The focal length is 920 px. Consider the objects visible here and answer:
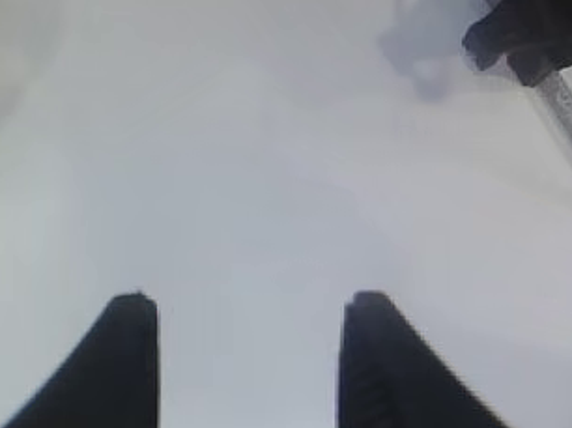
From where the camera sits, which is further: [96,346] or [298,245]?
[298,245]

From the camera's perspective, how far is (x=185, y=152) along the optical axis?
518mm

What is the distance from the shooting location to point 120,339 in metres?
0.10

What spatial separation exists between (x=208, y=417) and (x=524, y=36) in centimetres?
26.0

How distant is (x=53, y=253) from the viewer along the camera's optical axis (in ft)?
1.62

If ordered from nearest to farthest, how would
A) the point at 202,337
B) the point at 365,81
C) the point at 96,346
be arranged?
the point at 96,346 < the point at 202,337 < the point at 365,81

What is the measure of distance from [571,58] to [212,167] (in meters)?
0.20

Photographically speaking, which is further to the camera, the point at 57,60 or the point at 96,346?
the point at 57,60

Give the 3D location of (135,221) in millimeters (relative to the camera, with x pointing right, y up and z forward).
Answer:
(-83, -4, 504)

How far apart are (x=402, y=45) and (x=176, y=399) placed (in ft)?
0.81

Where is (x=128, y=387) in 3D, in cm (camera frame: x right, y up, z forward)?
(-1.6, -1.7, 9.5)

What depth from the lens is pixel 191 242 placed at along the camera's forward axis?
1.663 ft

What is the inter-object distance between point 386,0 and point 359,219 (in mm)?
141

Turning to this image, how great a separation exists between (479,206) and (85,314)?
0.23 m

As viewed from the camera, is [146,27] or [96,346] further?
[146,27]

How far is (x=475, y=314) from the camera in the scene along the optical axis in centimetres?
52.6

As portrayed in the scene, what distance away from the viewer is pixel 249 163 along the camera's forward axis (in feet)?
1.72

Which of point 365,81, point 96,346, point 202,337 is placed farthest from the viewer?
point 365,81

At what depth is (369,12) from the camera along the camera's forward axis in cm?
55.9

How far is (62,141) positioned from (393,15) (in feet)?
0.70

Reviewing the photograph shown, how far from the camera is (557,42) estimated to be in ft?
1.57

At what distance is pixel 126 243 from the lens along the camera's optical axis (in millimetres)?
501

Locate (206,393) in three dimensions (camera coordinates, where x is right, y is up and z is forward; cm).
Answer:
(-4.2, -9.3, 49.1)
